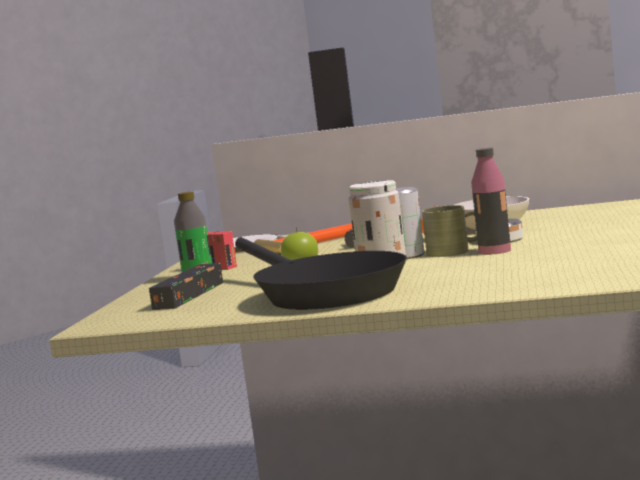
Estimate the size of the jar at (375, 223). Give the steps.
Physical size ≈ 11.5 cm
Edge pixels: (371, 182), (379, 250)
Apparent size = √((379 - 371)² + (250 - 182)²) = 68 px
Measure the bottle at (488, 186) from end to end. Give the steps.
Physical size ≈ 18.1 cm
Edge pixels: (484, 148), (495, 253)
Apparent size = √((495 - 484)² + (253 - 148)²) = 106 px
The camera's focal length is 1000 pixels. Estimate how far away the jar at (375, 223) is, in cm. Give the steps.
Distance = focal length · physical size / apparent size = 1000 · 11.5 / 68 = 169.1 cm
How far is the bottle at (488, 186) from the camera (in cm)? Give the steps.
Distance = focal length · physical size / apparent size = 1000 · 18.1 / 106 = 170.8 cm
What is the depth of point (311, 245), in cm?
179.8
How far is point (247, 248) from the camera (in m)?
1.733
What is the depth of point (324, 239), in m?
2.084
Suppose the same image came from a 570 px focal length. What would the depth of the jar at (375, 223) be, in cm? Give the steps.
Distance = focal length · physical size / apparent size = 570 · 11.5 / 68 = 96.4 cm
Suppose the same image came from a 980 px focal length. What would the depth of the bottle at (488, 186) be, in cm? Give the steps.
Distance = focal length · physical size / apparent size = 980 · 18.1 / 106 = 167.3 cm
